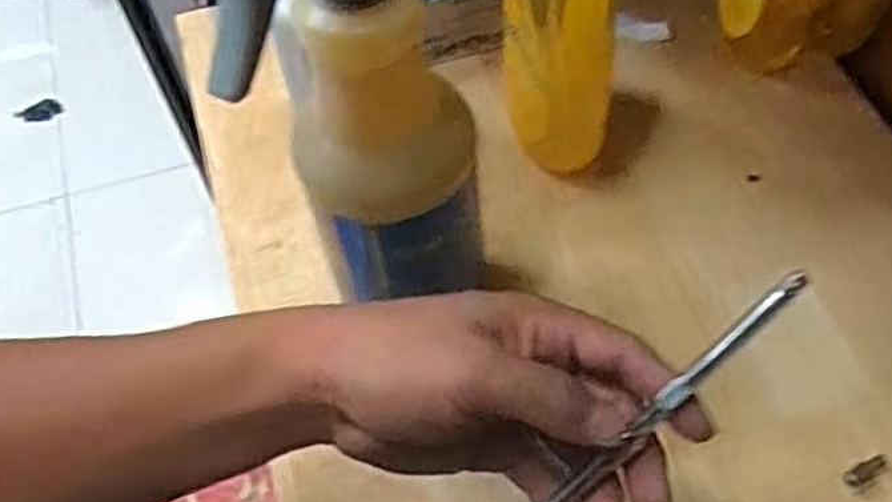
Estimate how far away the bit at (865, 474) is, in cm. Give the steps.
Opposite edges: (844, 483), (888, 462)
Real span ≈ 2.6 cm
Apparent span = √((888 − 844)² + (483 − 462)²) = 49 px
Focal length ≈ 880 px
Distance = focal length × real span / apparent span = 880 × 2.6 / 49 = 46.7 cm
